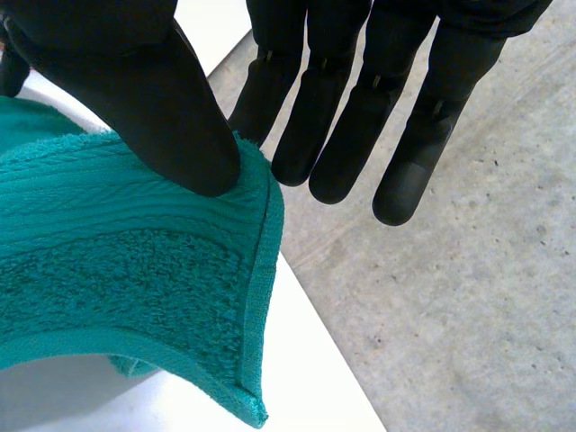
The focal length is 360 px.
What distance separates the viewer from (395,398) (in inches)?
24.39

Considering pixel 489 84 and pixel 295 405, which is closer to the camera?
pixel 295 405

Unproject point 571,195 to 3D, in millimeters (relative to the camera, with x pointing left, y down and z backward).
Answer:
(-442, -27, -540)

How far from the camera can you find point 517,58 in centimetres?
60.6

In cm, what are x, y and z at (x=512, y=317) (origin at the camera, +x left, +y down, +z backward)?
(-35.9, 16.4, -55.3)

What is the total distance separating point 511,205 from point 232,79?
2.314 ft

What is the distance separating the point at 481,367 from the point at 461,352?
1.39 inches

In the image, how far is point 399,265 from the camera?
651 millimetres

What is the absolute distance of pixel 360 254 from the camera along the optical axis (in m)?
0.690

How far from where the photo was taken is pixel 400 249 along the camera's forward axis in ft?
2.144

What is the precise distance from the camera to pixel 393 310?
643 mm

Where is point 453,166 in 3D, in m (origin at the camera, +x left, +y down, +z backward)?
(-0.300, -0.082, -0.630)

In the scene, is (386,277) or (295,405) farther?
(386,277)

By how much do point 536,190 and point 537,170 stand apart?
1.28 inches

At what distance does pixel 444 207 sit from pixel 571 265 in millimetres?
199

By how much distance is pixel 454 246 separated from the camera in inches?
24.01

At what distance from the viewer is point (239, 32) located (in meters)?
0.900

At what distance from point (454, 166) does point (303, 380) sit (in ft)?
1.458

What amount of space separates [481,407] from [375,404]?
6.75 inches

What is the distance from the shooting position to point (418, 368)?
609mm
